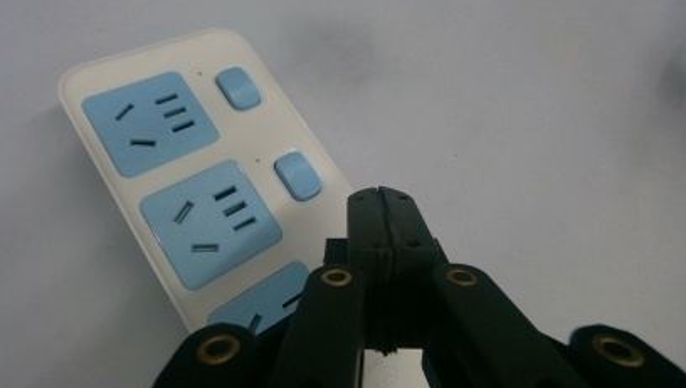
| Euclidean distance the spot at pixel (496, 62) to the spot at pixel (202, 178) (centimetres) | 19.9 |
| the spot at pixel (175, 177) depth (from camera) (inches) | 4.7 |
